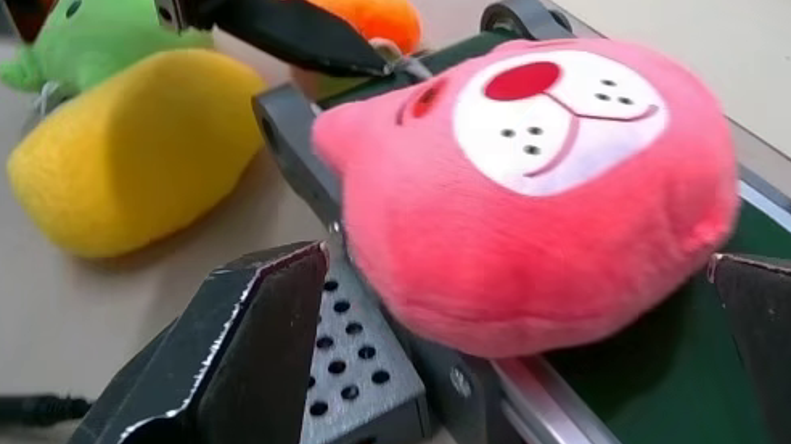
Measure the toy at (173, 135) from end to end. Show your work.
Actual size ≈ 10.6 cm
Endpoints: (33, 220), (262, 82)
Size in pixels = √((262 - 33)² + (220 - 82)²) = 267 px
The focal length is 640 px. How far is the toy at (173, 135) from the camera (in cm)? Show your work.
Depth = focal length × actual size / size in pixels = 640 × 10.6 / 267 = 25.4 cm
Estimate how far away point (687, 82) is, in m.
0.15
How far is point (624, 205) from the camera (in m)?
0.13
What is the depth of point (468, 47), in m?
0.25
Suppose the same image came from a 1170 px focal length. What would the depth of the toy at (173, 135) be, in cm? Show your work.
Depth = focal length × actual size / size in pixels = 1170 × 10.6 / 267 = 46.4 cm
